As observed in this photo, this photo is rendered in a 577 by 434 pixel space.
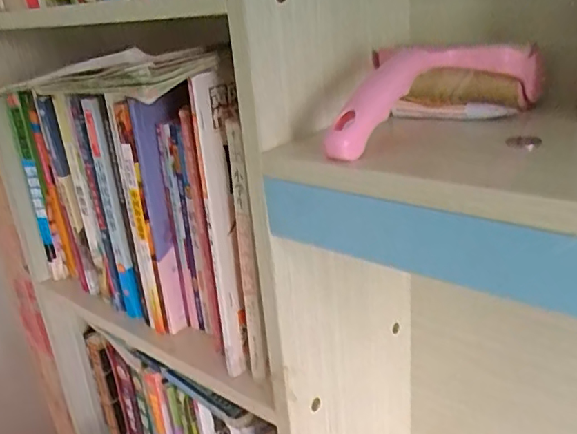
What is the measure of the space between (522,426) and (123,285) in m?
0.422

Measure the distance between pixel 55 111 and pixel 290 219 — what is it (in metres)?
0.354

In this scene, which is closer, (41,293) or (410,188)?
(410,188)

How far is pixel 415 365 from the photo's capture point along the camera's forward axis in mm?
581

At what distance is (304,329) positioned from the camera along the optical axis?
16.30 inches

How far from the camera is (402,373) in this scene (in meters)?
0.572

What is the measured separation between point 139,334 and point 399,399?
0.925 ft

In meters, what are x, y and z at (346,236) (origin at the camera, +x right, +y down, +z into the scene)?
(0.033, 0.011, 0.317)

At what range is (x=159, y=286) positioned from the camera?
0.547 m

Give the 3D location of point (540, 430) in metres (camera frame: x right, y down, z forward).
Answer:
(0.239, 0.202, 0.521)

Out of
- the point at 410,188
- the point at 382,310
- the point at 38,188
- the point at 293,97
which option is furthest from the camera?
the point at 38,188

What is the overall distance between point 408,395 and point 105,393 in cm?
40.9

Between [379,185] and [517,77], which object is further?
[517,77]

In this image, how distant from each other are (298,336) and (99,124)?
281 millimetres

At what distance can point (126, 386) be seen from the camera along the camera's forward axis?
2.316ft

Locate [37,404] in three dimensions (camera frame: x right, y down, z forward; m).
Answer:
(-0.550, 0.411, 1.202)

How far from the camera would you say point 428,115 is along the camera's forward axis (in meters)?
0.382

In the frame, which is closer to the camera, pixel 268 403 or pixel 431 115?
pixel 431 115

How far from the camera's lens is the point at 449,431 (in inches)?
23.17

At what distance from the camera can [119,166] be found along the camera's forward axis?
0.517 m

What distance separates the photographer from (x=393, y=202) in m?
0.289

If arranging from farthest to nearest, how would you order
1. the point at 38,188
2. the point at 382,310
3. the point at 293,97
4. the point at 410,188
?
1. the point at 38,188
2. the point at 382,310
3. the point at 293,97
4. the point at 410,188

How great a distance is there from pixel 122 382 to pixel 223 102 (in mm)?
461
